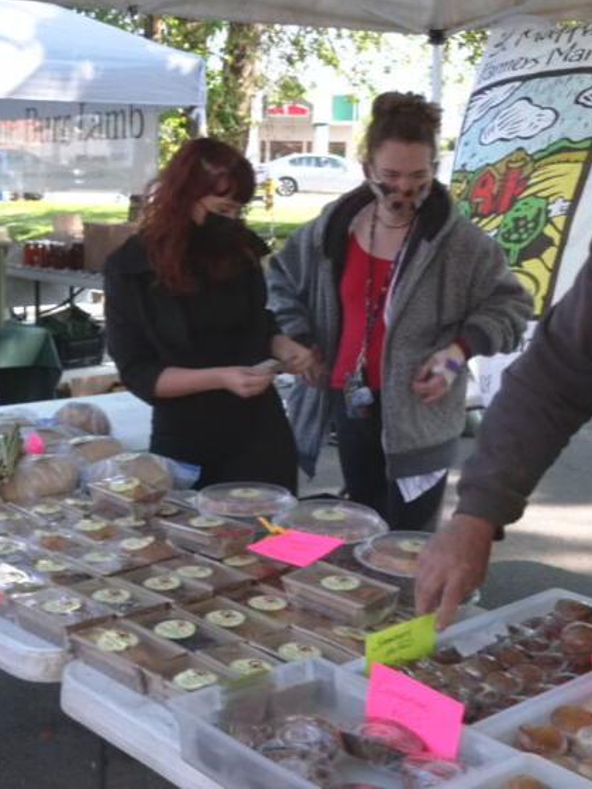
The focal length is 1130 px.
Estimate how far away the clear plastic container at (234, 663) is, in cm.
165.2
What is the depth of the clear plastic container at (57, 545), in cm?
217.0
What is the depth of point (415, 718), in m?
1.40
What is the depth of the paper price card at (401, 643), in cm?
157.8
